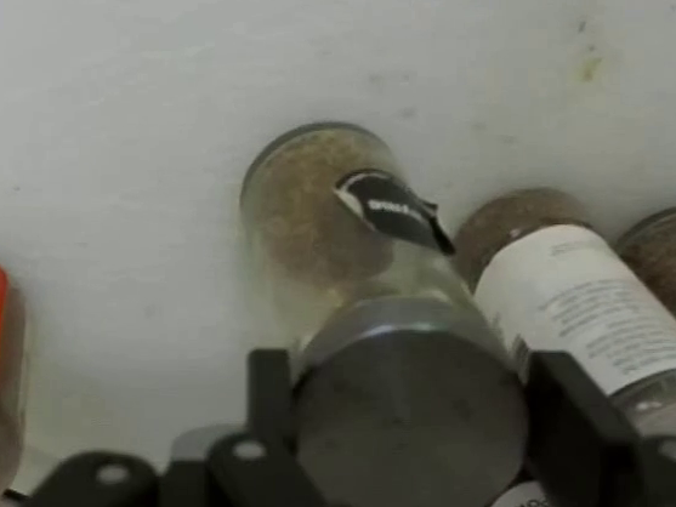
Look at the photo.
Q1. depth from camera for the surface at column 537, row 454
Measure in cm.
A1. Roughly 16.4 cm.

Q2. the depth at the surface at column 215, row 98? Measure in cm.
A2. 21.9 cm, roughly.

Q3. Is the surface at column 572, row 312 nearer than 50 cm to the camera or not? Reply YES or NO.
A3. YES.

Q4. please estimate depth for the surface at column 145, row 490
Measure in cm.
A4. Roughly 11.2 cm.

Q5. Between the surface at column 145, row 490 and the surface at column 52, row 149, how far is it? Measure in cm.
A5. Best guess: 12.7 cm.

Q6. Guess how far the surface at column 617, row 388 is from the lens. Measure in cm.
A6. 19.4 cm, roughly.

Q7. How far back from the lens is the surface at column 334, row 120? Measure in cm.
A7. Approximately 23.0 cm.

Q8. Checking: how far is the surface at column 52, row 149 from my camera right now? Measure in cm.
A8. It's roughly 21.6 cm from the lens.

